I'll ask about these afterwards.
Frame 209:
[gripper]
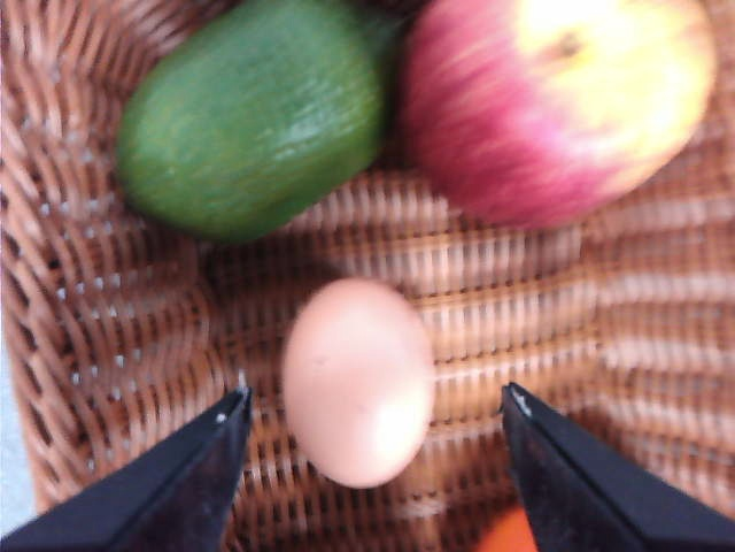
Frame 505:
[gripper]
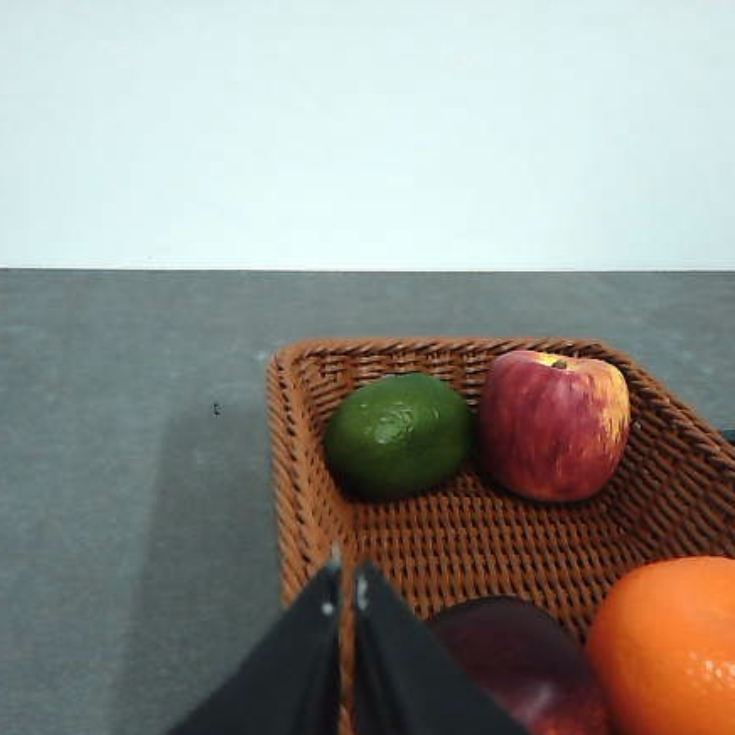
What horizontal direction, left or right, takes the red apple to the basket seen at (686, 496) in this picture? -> Right
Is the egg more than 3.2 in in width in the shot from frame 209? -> No
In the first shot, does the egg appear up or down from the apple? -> Down
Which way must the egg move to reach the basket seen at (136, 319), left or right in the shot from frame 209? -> Left
